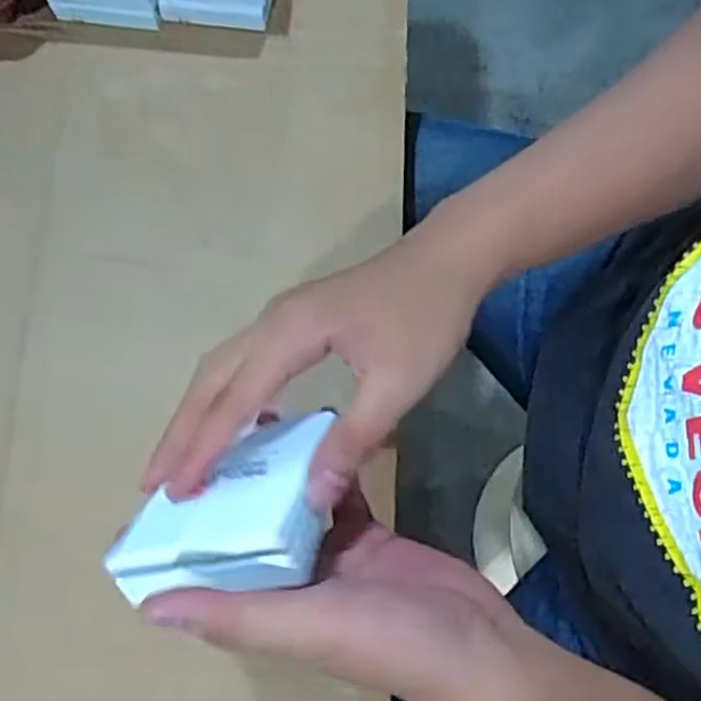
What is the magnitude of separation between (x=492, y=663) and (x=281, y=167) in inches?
15.96

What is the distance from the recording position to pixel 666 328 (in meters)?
0.339

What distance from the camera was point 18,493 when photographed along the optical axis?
0.596 meters

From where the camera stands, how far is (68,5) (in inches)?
23.62

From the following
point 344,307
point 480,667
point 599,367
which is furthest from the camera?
point 599,367

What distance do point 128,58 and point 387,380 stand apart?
0.421 metres

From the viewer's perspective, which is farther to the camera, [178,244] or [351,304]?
[178,244]

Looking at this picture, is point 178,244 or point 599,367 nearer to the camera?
point 599,367

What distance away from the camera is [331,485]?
0.320 meters

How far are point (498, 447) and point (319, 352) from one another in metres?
0.941

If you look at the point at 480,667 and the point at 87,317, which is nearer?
the point at 480,667

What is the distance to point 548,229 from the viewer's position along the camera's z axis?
370mm

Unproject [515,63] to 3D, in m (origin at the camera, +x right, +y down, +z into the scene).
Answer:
(0.305, -0.531, 1.420)

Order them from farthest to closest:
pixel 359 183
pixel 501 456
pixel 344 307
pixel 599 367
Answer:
pixel 501 456, pixel 359 183, pixel 599 367, pixel 344 307

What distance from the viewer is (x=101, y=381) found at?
603 mm

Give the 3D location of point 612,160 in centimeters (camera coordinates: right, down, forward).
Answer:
(12.5, -9.1, 36.7)

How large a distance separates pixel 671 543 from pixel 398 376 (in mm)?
135

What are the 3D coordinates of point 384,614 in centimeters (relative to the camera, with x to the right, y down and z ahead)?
(1.3, 9.7, 28.5)

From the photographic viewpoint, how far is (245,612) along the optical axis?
0.922 feet

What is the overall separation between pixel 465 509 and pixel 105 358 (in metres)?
0.790

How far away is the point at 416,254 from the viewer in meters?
0.363

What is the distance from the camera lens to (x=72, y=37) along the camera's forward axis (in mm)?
619

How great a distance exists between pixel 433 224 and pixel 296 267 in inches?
8.99
